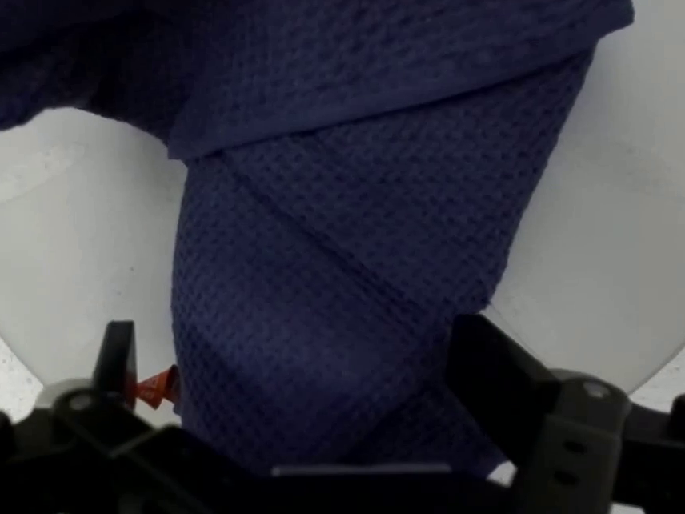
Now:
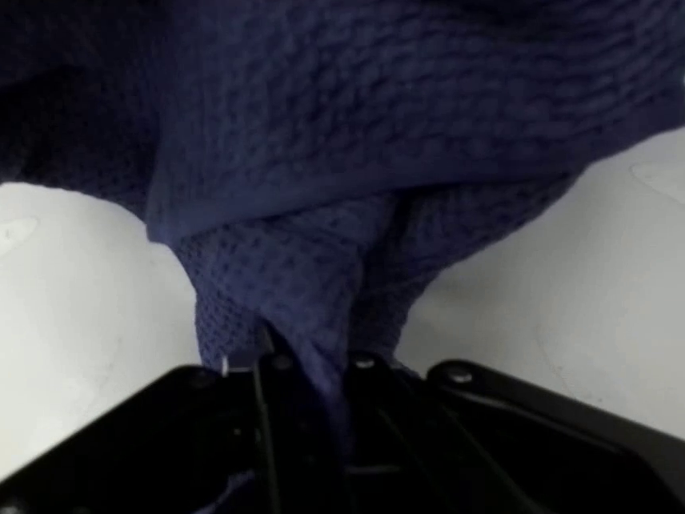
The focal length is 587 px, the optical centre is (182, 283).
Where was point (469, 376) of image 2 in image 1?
on the gripper
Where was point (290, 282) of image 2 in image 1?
[311, 195]
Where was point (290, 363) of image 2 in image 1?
on the gripper
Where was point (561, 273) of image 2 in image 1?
hidden
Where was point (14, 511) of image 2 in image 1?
on the gripper
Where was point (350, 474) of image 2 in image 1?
on the gripper
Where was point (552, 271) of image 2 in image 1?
hidden
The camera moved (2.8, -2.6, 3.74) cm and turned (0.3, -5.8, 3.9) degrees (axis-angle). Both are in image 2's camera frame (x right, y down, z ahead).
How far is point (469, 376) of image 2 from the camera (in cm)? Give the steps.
Match in image 1: it moves with the camera, so can't triangulate
Depth by eye ≈ 11.9 cm
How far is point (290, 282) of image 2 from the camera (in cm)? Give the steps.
Match in image 1: (311, 195)
Lens distortion: small
Without the rotation = (311, 195) rotated by (-0.3, 5.8, -3.9) degrees = (368, 185)
Parallax in y = 185 - 282 = -97 px
Pixels from centre = 185 - 283 = -98 px
Depth = (focal length · move down - pixels from centre · move ahead) / parallax = (587 · (-2.6) - (-98) · 3.74) / (-97) = (-1526.2 - (-366.52)) / (-97) = -1159.68 / (-97) = 12.0 cm
